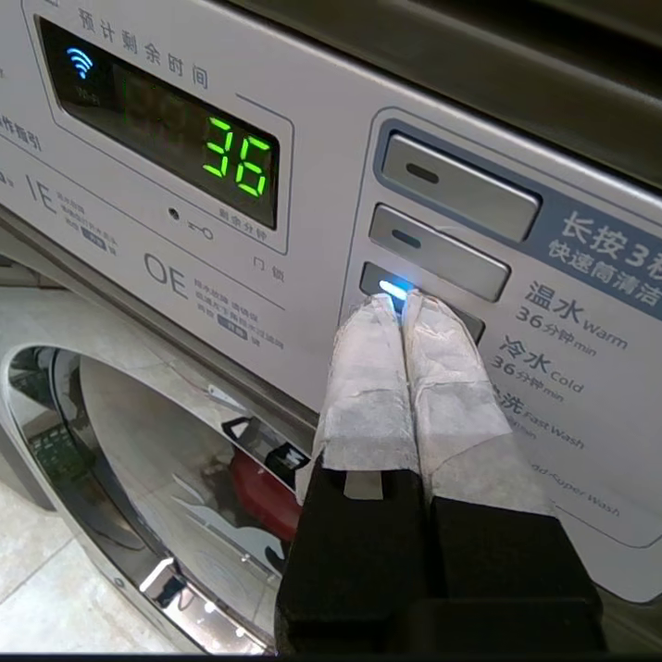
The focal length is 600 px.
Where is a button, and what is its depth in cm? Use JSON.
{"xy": [424, 169], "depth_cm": 10.6}
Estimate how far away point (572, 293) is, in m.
0.106
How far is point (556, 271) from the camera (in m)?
0.105
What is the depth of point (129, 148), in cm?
14.6
